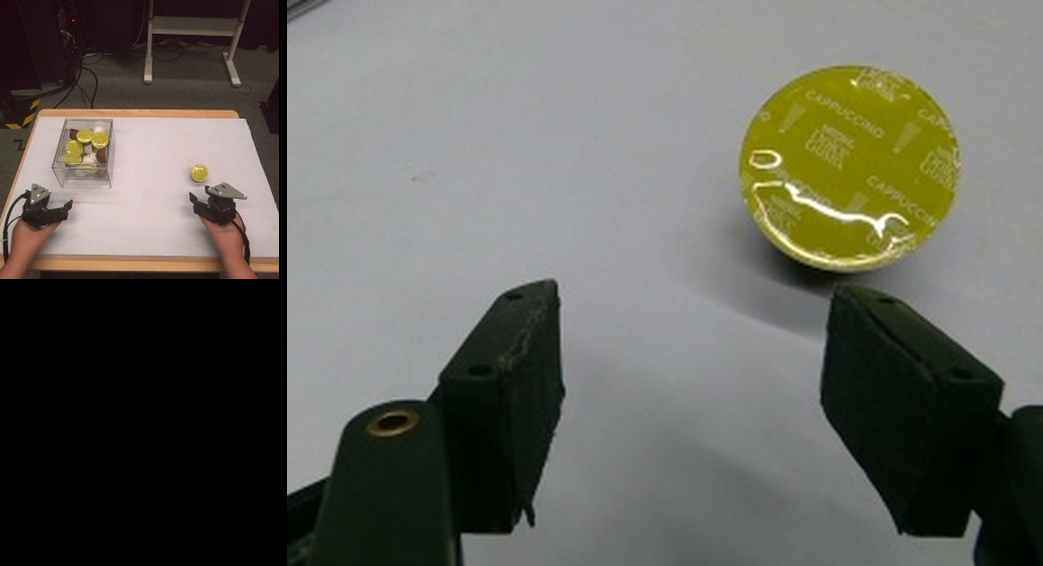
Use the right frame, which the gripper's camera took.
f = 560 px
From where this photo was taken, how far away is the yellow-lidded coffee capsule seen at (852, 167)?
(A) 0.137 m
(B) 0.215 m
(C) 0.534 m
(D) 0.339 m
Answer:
A
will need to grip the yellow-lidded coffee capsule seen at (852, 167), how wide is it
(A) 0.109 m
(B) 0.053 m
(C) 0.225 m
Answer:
B
